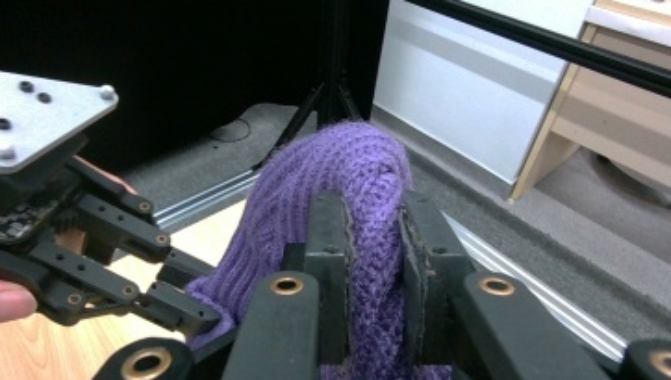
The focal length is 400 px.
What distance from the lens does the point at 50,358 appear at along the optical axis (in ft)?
1.422

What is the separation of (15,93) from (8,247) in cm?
6.5

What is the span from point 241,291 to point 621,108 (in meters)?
1.322

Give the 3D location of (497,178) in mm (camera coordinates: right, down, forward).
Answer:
(618, -42, 1535)

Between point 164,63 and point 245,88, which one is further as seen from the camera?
point 245,88

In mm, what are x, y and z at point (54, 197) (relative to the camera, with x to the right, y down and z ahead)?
(-131, 3, 187)

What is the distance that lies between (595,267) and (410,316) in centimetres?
150.1

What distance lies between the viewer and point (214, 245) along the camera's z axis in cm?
56.4

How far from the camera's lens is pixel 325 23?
138.3 cm

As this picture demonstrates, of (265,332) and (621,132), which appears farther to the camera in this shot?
(621,132)

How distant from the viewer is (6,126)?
0.145 m

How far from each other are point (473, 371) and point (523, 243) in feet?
4.795

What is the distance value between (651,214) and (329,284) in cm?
187.1

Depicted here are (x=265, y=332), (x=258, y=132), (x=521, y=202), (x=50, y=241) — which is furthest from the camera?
(x=258, y=132)

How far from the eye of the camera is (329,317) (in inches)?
3.08

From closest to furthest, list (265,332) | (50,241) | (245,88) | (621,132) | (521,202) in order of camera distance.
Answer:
1. (265,332)
2. (50,241)
3. (621,132)
4. (521,202)
5. (245,88)

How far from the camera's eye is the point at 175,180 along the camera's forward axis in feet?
5.144

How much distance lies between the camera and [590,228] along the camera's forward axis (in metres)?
1.441

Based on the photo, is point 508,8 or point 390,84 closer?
point 508,8

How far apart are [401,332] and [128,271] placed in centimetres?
52.9

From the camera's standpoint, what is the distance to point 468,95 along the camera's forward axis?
1.492 meters

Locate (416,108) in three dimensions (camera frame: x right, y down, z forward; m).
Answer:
(0.341, -0.345, 1.710)

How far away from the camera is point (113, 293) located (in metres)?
0.182
